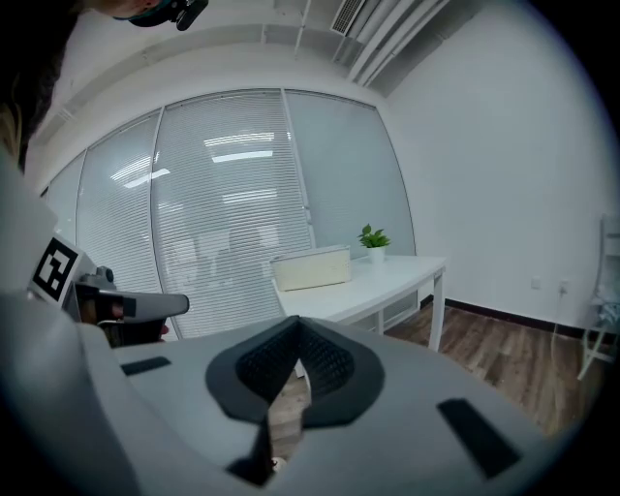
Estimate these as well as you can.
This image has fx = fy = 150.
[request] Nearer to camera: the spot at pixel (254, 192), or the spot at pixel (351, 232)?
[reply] The spot at pixel (254, 192)
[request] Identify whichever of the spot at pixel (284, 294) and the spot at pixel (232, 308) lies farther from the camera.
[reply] The spot at pixel (232, 308)
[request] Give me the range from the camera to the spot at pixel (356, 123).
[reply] 110.9 cm
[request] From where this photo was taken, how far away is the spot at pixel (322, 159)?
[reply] 101.8 cm
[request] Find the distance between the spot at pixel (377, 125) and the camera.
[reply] 117.9 cm
